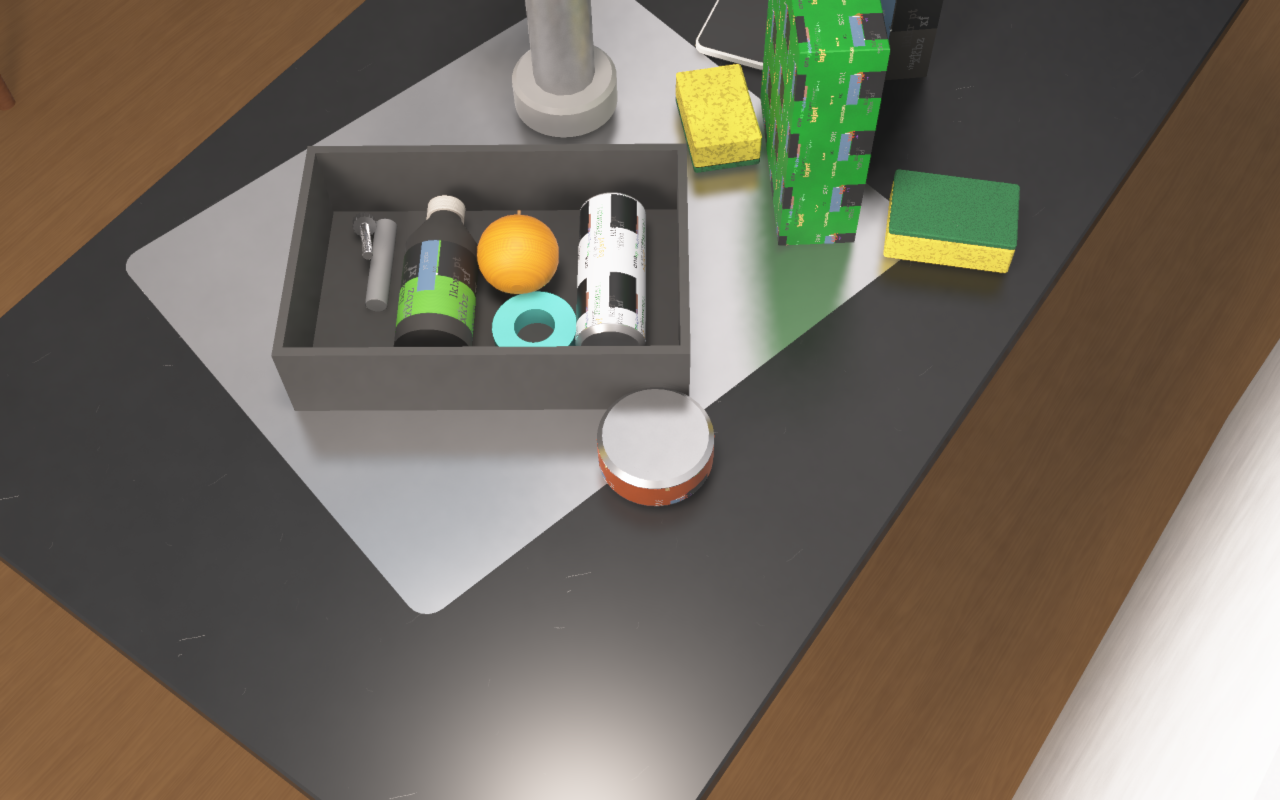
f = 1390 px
Question: Where along the depth axis is the box located at (x=821, y=113), counting from the camera?
Answer: Seen from the camera, the box located at (x=821, y=113) lies at a depth of 100.7 centimetres.

Question: Along the viewing direction, how far away is the sponge located at (x=718, y=118)?
Answer: Measured from the camera, the sponge located at (x=718, y=118) is 116.6 centimetres away.

Question: Along the viewing direction, how far away is the can located at (x=655, y=446)?
Answer: Seen from the camera, the can located at (x=655, y=446) lies at a depth of 99.7 centimetres.

Question: Which has the larger depth value, the point at (x=797, y=35) or the point at (x=1034, y=661)?
Answer: When the point at (x=797, y=35) and the point at (x=1034, y=661) are compared by camera distance, the farther is the point at (x=1034, y=661).

Question: farther from camera: the point at (x=974, y=492) or the point at (x=488, y=298)?
Answer: In terms of distance to the camera, between the point at (x=974, y=492) and the point at (x=488, y=298) the larger belongs to the point at (x=974, y=492).

